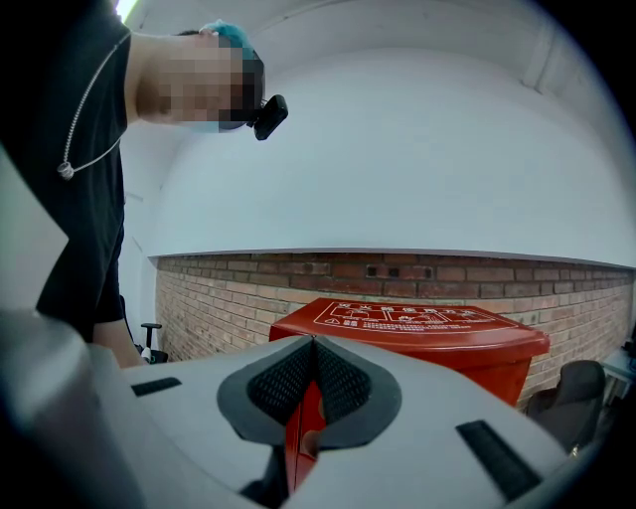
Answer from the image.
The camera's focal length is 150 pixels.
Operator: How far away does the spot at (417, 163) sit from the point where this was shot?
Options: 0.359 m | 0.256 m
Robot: 0.359 m
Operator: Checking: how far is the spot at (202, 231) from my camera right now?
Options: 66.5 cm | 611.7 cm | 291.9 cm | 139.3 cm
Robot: 66.5 cm
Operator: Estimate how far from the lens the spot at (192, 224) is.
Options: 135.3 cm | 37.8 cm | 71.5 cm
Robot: 71.5 cm
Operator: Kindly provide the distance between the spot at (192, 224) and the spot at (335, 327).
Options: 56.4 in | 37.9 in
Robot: 37.9 in
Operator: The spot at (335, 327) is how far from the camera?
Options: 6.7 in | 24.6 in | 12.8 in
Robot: 6.7 in
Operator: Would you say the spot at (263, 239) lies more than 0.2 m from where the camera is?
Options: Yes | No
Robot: Yes
